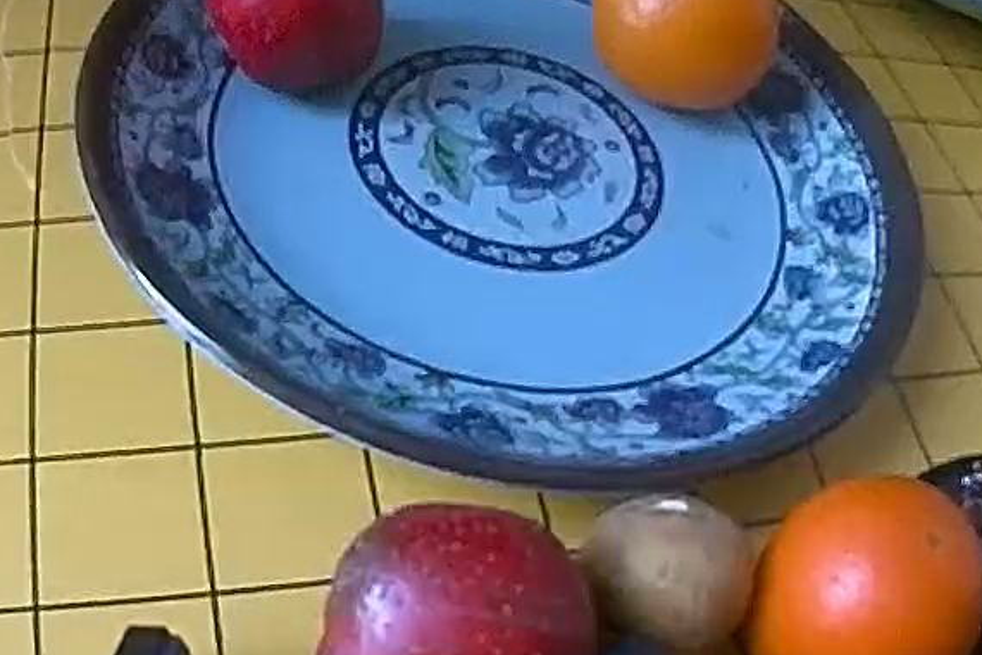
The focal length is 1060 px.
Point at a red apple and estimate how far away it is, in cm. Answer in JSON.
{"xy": [460, 628], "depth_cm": 10.6}
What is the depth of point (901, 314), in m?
0.158
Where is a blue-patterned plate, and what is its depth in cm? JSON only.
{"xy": [479, 262], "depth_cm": 16.6}
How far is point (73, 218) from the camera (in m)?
0.167
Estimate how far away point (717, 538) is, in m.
0.122
